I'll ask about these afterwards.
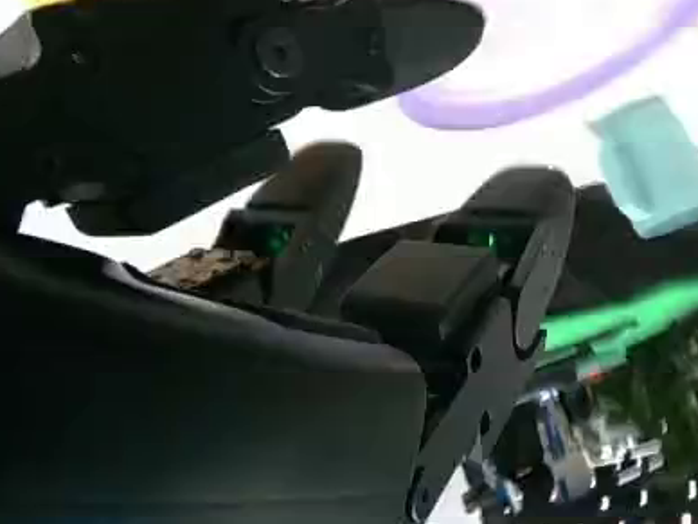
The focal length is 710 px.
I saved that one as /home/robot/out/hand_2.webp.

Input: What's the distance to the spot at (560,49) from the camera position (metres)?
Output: 0.401
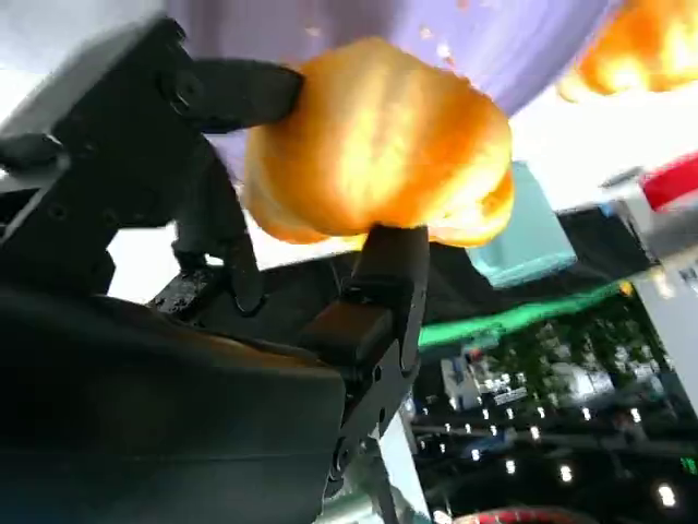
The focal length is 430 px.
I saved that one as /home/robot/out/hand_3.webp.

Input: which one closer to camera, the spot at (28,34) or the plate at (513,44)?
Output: spot at (28,34)
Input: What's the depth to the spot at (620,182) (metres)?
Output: 0.563
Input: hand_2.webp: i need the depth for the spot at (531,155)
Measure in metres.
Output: 0.575
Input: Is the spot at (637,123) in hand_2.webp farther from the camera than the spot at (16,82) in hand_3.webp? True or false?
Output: True
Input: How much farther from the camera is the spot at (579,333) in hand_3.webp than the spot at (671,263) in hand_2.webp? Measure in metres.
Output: 2.308
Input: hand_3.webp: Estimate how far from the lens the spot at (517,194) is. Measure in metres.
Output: 0.377
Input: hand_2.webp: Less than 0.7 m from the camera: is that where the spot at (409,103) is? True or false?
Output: True
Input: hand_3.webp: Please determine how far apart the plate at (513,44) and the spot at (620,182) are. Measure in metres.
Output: 0.442
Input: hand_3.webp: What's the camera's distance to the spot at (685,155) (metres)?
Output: 0.529
